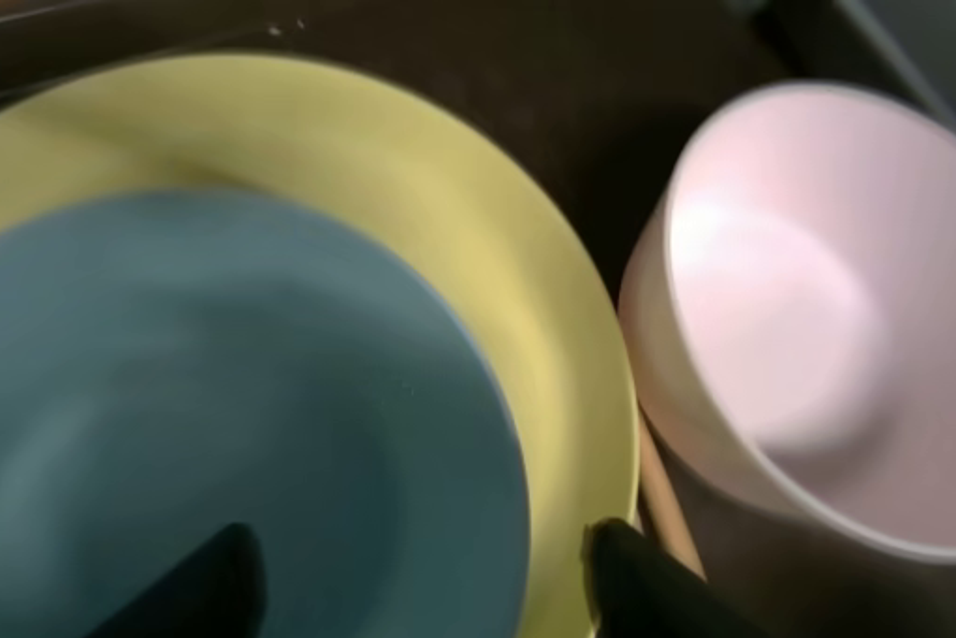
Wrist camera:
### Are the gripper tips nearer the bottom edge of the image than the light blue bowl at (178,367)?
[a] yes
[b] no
a

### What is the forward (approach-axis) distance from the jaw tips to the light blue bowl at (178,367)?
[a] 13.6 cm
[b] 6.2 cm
b

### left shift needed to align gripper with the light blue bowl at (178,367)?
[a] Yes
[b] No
a

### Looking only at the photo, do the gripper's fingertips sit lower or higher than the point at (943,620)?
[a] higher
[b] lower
a

